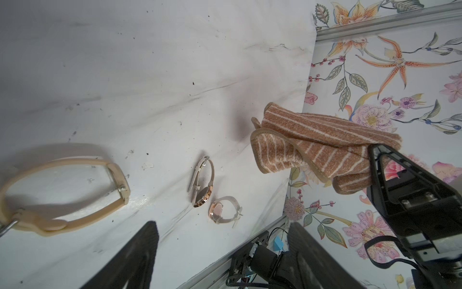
fingertips to the cloth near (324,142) along approach axis (inches) = 5
TCP lateral offset to the strap near (47,227) (inches) = 5 to the left
